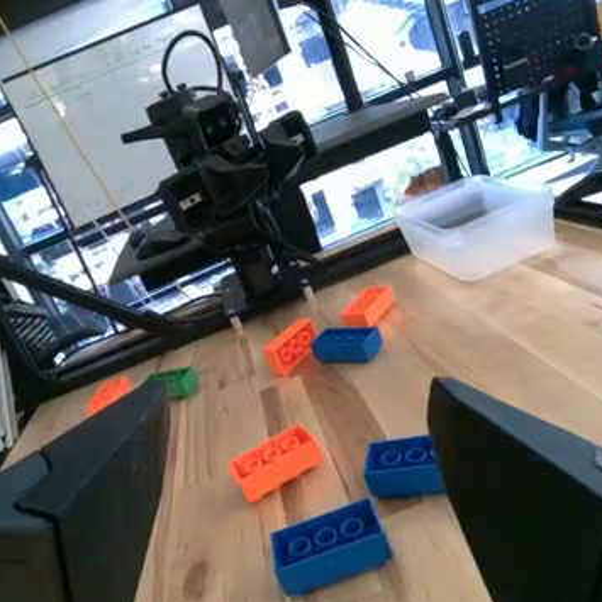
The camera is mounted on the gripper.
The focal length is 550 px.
What direction should the gripper shift laterally to get closer to the blue block at (x=331, y=548)?
Answer:
Right.
To steer the gripper away from the blue block at (x=331, y=548), which vertical direction in the image is correct?
Answer:
Up.
